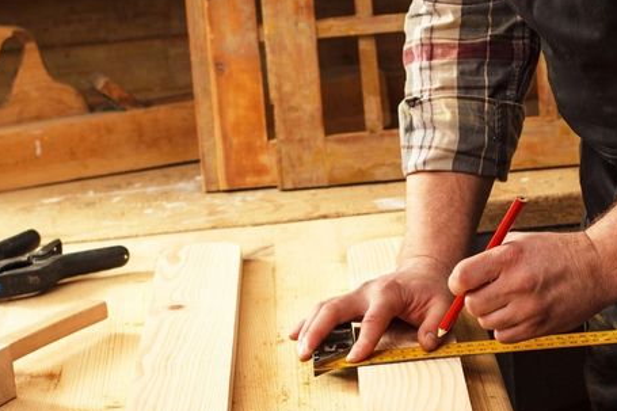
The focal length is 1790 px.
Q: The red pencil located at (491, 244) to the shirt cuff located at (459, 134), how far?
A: 0.20 m
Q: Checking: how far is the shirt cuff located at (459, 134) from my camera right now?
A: 1.91 m
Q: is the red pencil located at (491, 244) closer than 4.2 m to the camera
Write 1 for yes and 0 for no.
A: 1
